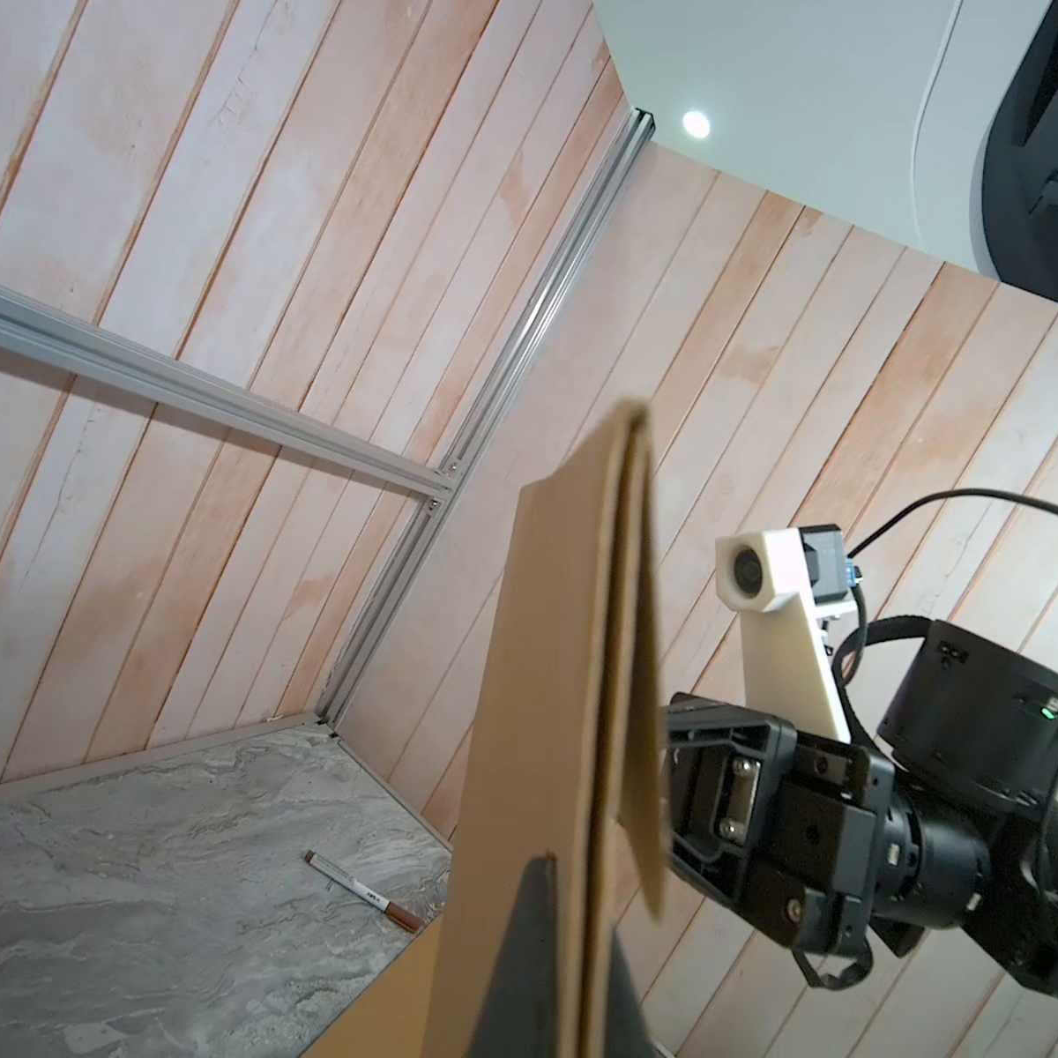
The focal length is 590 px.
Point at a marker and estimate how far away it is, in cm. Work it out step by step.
Position in the image: (318, 861)
Edges: (306, 853), (419, 928)
Apparent span = √((419 - 306)² + (928 - 853)²) = 136 px
Real span ≈ 14.0 cm
Distance from the camera = focal length × real span / apparent span = 590 × 14.0 / 136 = 60.7 cm
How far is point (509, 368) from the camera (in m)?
0.864
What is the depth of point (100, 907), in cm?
46.6
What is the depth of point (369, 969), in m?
0.550
